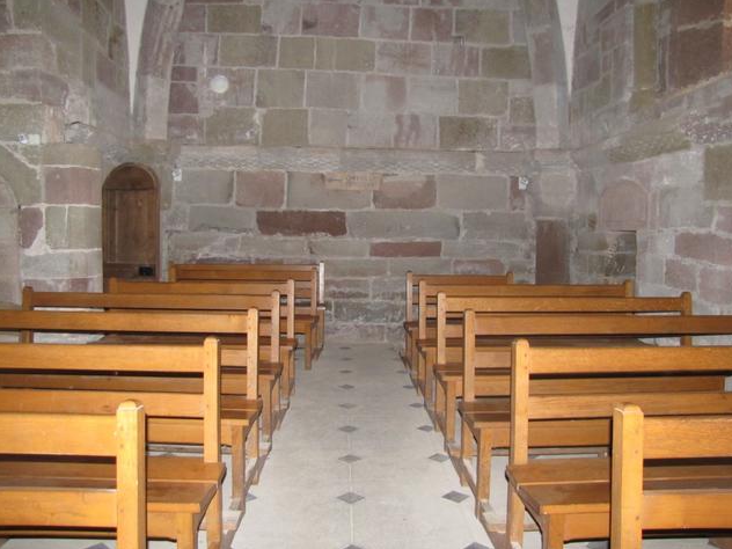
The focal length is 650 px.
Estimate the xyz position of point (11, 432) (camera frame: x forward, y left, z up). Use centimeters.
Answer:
(158, 85, -38)

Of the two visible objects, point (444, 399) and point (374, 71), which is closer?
point (444, 399)

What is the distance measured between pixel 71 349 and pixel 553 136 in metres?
5.94

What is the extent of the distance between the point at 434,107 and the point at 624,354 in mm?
5330

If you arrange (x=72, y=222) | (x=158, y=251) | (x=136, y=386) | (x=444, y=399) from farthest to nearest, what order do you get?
(x=158, y=251), (x=72, y=222), (x=444, y=399), (x=136, y=386)

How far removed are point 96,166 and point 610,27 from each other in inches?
182

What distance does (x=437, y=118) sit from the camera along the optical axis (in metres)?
7.25

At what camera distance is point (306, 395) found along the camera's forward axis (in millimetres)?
4916

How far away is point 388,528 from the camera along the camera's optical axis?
283 cm

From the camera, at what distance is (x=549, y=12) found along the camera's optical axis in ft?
22.4

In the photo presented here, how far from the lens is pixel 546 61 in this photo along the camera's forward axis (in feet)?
23.1

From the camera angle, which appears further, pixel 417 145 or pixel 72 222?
pixel 417 145

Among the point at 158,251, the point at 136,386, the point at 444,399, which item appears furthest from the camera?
the point at 158,251

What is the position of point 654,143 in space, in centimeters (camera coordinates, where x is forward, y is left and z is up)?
(506, -223, 102)

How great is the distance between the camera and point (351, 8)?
7.10 metres

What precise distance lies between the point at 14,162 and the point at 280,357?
2.42 metres

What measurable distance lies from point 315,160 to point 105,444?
5792 mm

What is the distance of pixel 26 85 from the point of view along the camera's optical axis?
4689 millimetres

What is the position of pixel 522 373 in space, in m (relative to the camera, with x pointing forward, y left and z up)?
(2.36, -0.57, -0.36)

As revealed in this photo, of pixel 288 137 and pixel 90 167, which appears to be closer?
pixel 90 167

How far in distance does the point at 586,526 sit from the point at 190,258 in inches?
228

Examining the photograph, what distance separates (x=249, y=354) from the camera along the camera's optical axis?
317cm

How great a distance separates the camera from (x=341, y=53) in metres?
7.13
